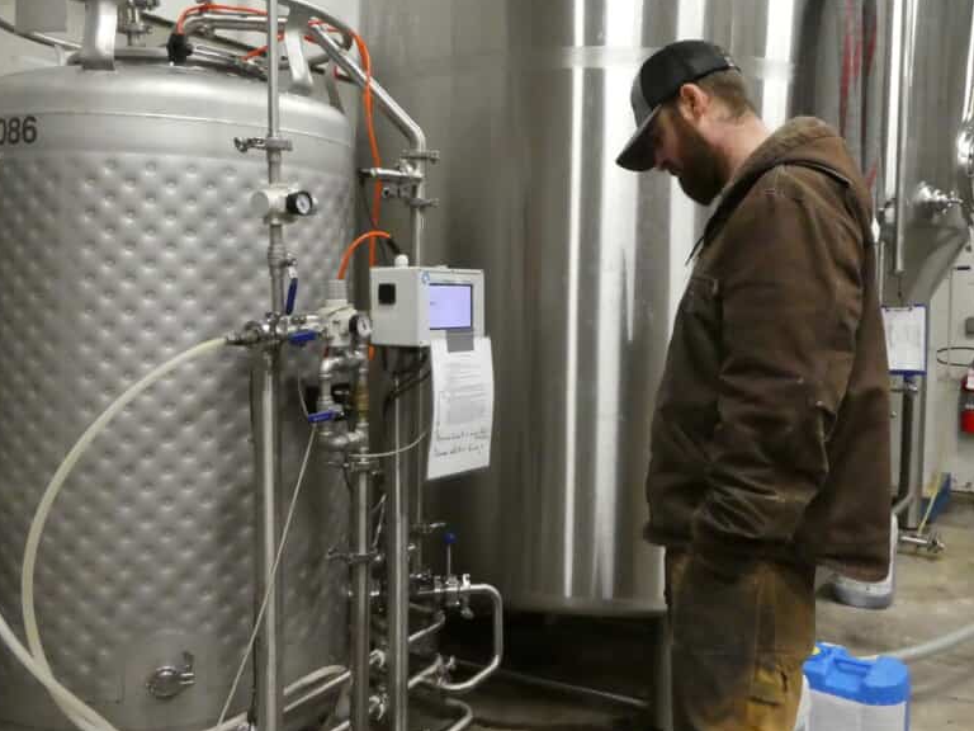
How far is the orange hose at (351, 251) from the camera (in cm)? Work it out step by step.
Endpoints: (379, 229), (337, 280)
Real span ≈ 10.9 cm
Apparent span = √((379 − 337)² + (280 − 229)²) = 66 px
Focal length ≈ 880 px
Depth = focal length × real span / apparent span = 880 × 10.9 / 66 = 145.3 cm
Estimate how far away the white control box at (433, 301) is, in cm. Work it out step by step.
Endpoints: (369, 306), (484, 306)
Real span ≈ 18.6 cm
Apparent span = 484 − 369 = 115 px
Depth = focal length × real span / apparent span = 880 × 18.6 / 115 = 142.3 cm
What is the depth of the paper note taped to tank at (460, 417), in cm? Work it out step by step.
Endpoints: (442, 338), (438, 479)
Real span ≈ 23.9 cm
Apparent span = √((442 − 438)² + (479 − 338)²) = 141 px
Depth = focal length × real span / apparent span = 880 × 23.9 / 141 = 149.2 cm
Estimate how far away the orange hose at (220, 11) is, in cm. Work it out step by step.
Endpoints: (174, 26), (266, 11)
Real span ≈ 15.7 cm
Apparent span = √((266 − 174)² + (26 − 11)²) = 93 px
Depth = focal length × real span / apparent span = 880 × 15.7 / 93 = 148.6 cm
